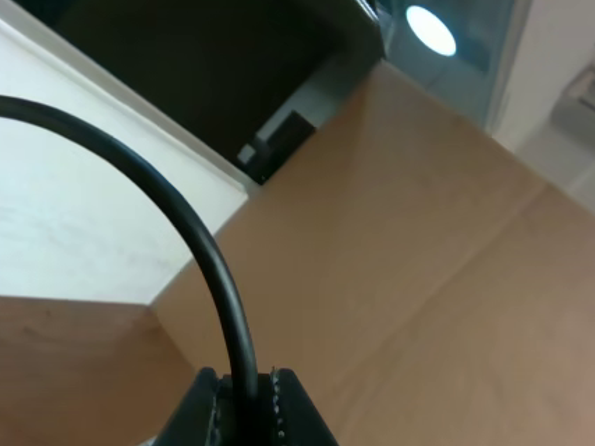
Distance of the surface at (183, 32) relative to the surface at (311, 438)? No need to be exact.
923 mm.
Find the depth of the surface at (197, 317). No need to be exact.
1001 mm.
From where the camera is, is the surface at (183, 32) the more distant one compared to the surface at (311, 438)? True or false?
True.
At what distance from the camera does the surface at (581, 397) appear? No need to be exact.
783 mm.
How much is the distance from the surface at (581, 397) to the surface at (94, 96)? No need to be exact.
881 mm.
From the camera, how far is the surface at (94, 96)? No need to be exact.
551 mm.
